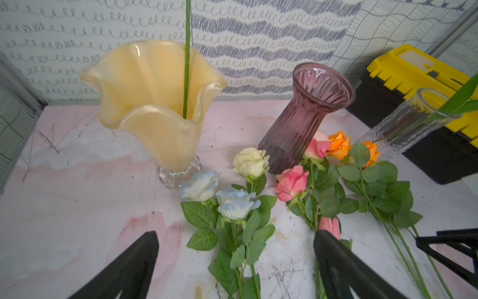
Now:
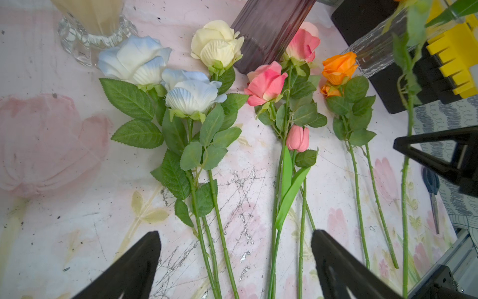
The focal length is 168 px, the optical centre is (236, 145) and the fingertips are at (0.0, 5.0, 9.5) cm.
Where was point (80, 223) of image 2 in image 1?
out of view
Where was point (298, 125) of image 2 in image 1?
[326, 216]
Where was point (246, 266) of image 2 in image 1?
out of view
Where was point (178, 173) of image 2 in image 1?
[227, 269]
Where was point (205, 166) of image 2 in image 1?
[248, 261]
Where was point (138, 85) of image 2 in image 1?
[201, 202]
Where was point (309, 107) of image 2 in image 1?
[333, 199]
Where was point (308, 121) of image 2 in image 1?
[335, 213]
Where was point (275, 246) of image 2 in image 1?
out of view
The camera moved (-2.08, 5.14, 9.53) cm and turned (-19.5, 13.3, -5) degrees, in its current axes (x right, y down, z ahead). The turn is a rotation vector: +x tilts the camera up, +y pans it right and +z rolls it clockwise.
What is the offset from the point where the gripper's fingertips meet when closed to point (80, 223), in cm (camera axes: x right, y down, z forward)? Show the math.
Same point in image 1: out of view, so can't triangulate
Estimated depth ≈ 18.1 cm
Right of the camera ≈ -16.8 cm
Down from the camera ≈ 7.9 cm
Offset = (right, down, depth) − fingertips = (-16.8, 7.9, 18.1) − (0.0, 5.0, 9.5) = (-16.8, 2.9, 8.6) cm
Between the fingers? no
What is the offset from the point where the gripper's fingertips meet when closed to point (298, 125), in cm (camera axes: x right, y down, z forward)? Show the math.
Same point in image 1: (326, 216)
Lens distortion: small, but non-square pixels can throw off triangulation
Estimated depth ≈ 28.4 cm
Right of the camera = (x − centre x) × depth ÷ focal length = (298 − 236) × 28.4 ÷ 168 = 10.5 cm
Down from the camera = (y − centre y) × depth ÷ focal length = (125 − 145) × 28.4 ÷ 168 = -3.4 cm
Offset = (right, down, depth) − fingertips = (10.5, -3.4, 28.4) − (0.0, 5.0, 9.5) = (10.5, -8.4, 18.9) cm
Between the fingers? no
